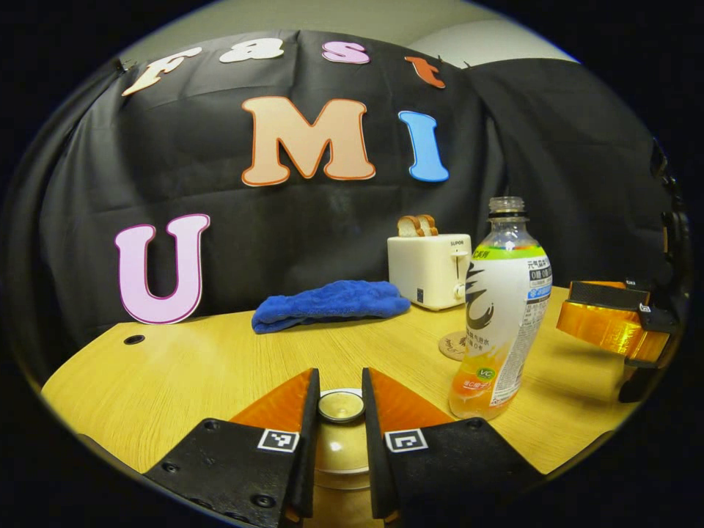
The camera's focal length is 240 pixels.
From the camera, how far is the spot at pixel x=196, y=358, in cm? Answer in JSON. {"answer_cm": 29.1}
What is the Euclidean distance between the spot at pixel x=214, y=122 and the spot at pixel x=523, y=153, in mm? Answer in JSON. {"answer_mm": 1028}
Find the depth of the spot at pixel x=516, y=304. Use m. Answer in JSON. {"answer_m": 0.118}
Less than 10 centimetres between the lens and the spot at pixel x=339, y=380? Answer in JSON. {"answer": false}
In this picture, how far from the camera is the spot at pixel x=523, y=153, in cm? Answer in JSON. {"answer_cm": 60.0}
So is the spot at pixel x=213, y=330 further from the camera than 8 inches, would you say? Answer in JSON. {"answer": true}
